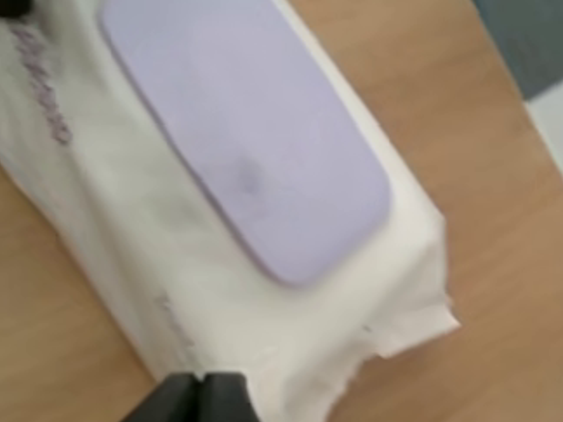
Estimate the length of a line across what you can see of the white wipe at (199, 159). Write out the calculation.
Physical span ~ 11.9 cm
Edge pixels: (71, 252), (333, 63)
Span in pixels = sqrt((333 - 71)**2 + (252 - 63)**2) = 323 px
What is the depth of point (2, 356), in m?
0.245
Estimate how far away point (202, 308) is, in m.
0.209
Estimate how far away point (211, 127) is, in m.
0.216
